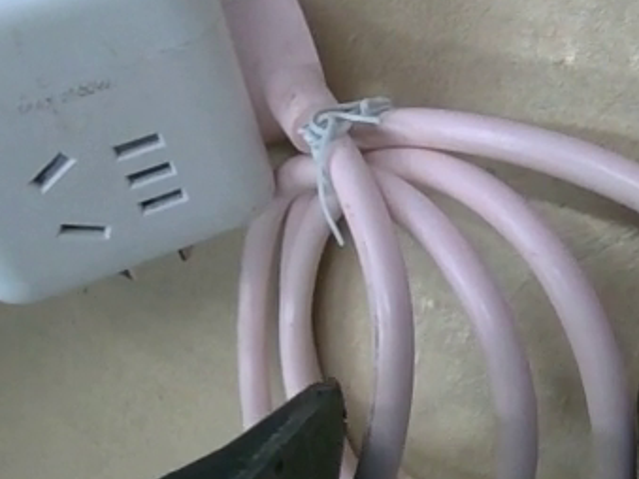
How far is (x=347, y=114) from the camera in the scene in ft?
0.486

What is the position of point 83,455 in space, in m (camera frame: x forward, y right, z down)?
(0.271, -0.070, 0.066)

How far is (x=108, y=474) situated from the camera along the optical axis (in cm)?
26.3

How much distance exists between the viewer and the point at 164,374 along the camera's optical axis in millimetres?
241

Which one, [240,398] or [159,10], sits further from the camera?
[240,398]

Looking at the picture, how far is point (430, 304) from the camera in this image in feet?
0.585

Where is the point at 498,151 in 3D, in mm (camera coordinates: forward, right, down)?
(138, 31, -15)

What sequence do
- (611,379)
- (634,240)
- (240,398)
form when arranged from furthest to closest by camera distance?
(240,398) → (634,240) → (611,379)

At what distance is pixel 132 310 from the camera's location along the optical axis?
246 millimetres

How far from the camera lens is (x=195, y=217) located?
0.535 ft

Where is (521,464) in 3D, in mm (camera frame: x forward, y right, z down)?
(134, 34, 38)

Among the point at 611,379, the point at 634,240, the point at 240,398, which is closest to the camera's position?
the point at 611,379

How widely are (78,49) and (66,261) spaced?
0.041 meters

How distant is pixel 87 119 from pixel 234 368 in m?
0.095

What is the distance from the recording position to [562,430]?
16.0 centimetres

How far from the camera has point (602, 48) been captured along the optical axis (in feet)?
0.479

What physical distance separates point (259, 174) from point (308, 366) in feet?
0.171

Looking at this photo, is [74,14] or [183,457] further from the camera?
[183,457]

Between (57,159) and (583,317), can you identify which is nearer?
(583,317)

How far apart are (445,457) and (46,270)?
89 mm

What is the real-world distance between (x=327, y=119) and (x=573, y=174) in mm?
45

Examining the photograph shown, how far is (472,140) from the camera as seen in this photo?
0.458ft
